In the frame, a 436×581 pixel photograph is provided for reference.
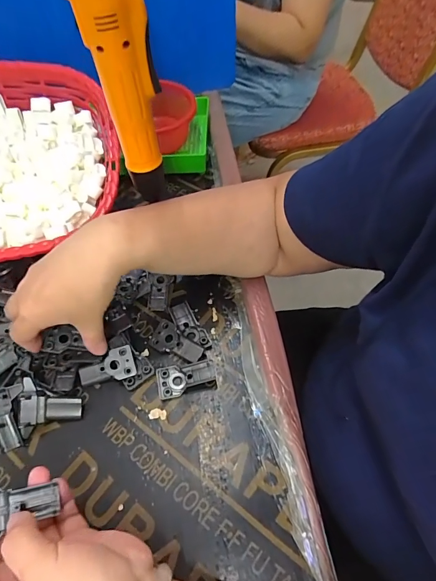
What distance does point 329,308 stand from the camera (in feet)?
1.991

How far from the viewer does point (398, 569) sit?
322 mm

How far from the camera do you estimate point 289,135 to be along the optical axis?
1027 millimetres

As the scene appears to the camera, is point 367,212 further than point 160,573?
Yes

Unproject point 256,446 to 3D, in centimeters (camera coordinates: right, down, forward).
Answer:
(3.6, 14.7, 33.6)

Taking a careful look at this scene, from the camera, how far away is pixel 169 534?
0.299 m

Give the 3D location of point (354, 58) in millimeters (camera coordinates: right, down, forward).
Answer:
(447, -760, 1234)

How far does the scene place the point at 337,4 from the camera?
2.752 ft

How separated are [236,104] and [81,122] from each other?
1.946 ft

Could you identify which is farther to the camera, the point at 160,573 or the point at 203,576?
the point at 203,576

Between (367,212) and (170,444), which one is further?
(170,444)

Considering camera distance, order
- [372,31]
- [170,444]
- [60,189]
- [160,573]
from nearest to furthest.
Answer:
[160,573] < [170,444] < [60,189] < [372,31]

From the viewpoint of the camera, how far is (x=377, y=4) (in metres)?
1.092

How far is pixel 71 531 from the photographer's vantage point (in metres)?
0.264

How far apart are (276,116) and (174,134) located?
58.2 centimetres

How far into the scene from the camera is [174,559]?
28.7cm

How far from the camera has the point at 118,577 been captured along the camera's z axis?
210mm

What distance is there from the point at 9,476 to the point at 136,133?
33.3cm

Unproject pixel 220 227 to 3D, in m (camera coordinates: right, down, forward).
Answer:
(0.002, -0.062, 0.360)

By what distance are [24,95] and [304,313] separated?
51.3 cm

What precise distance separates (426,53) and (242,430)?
1077 millimetres

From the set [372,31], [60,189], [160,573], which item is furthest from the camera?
[372,31]

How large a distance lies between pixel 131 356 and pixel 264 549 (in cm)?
21.1
